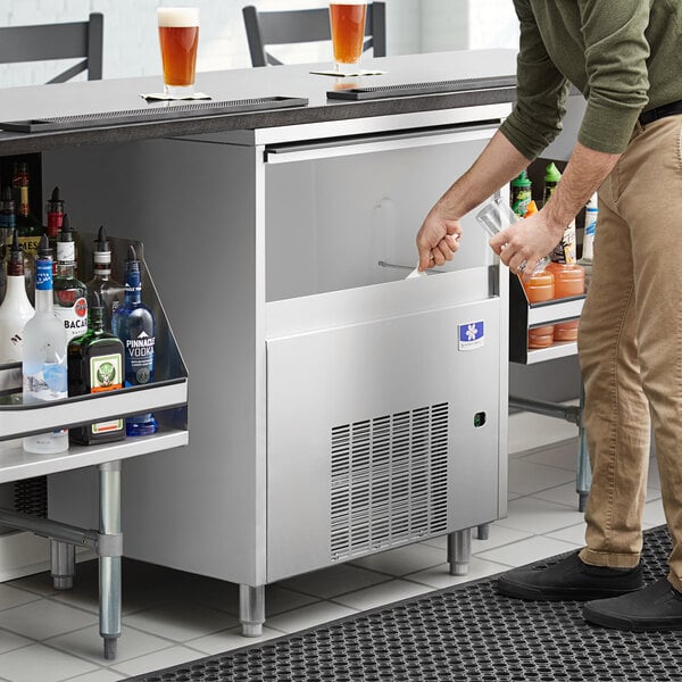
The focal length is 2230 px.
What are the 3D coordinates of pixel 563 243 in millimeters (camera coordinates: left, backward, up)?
(-479, -4801, 210)

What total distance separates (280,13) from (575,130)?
1.61 metres

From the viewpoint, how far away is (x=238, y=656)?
387cm

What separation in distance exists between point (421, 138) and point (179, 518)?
832mm

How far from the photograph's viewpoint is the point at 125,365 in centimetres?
372

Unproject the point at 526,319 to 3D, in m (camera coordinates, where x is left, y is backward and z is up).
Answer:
(-0.39, -4.68, 0.04)

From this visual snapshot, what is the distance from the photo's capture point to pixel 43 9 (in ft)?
27.2

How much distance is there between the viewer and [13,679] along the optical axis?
149 inches

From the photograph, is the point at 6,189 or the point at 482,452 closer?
the point at 6,189

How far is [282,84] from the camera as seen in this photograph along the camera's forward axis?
4.39 metres

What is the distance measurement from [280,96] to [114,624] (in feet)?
3.21

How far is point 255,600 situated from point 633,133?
107 cm

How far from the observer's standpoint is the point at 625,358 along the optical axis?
413 cm

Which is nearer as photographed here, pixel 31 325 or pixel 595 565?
pixel 31 325

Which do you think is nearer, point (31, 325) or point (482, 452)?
point (31, 325)

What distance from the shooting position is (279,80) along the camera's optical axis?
454cm

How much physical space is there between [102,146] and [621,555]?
1.24m

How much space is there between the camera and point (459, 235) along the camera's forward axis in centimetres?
414

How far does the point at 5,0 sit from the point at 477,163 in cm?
435

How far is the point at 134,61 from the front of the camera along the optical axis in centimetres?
878

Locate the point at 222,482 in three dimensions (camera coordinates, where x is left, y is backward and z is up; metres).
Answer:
(0.21, -3.96, -0.25)
